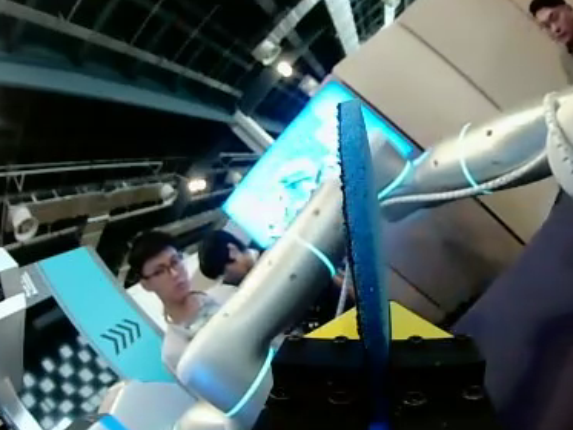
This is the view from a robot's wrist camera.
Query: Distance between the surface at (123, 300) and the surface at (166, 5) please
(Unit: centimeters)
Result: Around 428.5 cm
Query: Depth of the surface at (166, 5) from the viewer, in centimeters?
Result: Around 413.2 cm
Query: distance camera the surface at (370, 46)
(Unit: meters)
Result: Around 1.853 m
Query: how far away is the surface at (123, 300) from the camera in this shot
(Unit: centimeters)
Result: Around 240.6 cm
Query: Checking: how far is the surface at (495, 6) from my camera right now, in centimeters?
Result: Around 161.8 cm
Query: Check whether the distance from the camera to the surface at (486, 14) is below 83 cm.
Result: No
